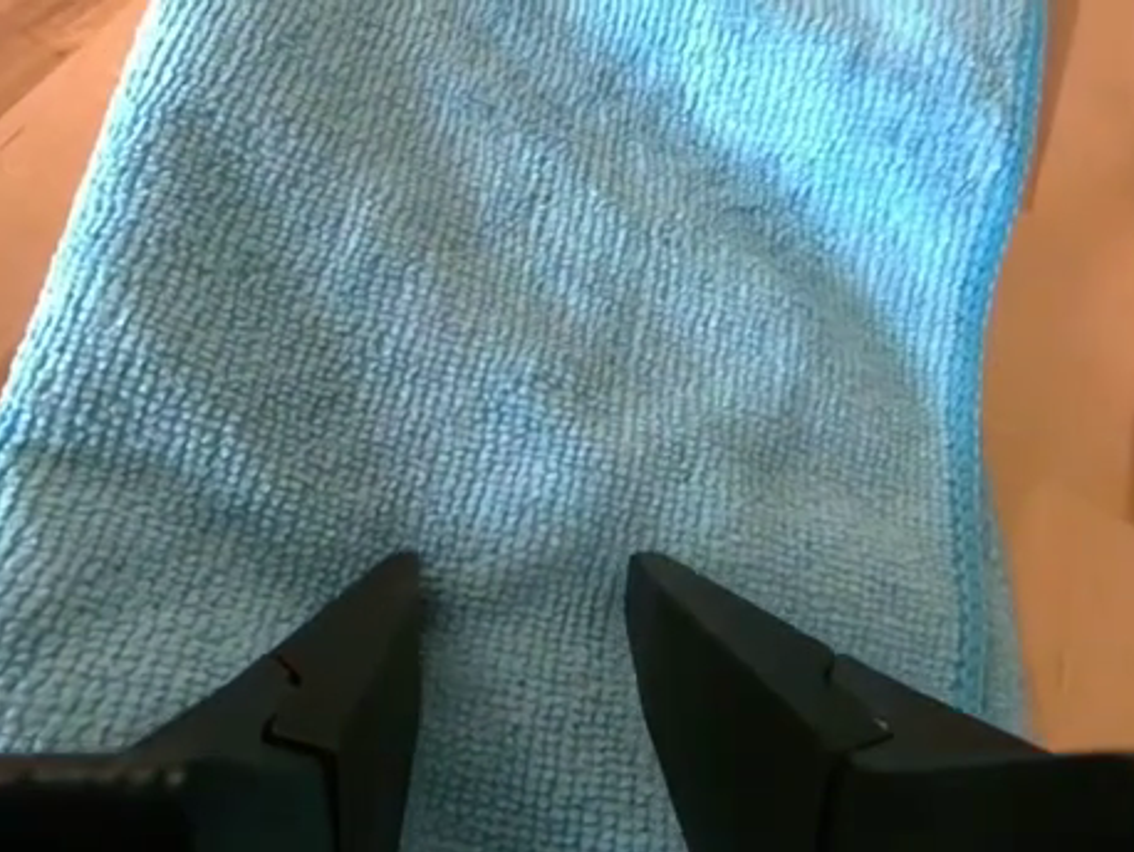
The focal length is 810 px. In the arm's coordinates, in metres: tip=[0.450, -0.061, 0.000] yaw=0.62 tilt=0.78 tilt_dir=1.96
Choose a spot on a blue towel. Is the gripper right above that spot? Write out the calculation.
Blue towel: pixel (518, 536)
Spot straight below the gripper: (526, 602)
Gap right in the picture ~ -0.001 m
Gap up in the picture ~ 0.009 m
Picture right, in the arm's axes = (cos(yaw), sin(yaw)) = (cos(0.62), sin(0.62)) = (0.814, 0.581)
Picture up, in the arm's axes = (-sin(yaw), cos(yaw)) = (-0.581, 0.814)
Move = gap right * picture right + gap up * picture up = -0.001 * (0.814, 0.581) + 0.009 * (-0.581, 0.814) = (-0.006, 0.007) m
Target = tip + move = (0.450, -0.061) + (-0.006, 0.007) = (0.444, -0.054) m
Length of the move = sqrt((-0.006)**2 + 0.007**2) = 0.009 m
Lined up (within 0.02 m)? 0.009 < 0.02, so yes
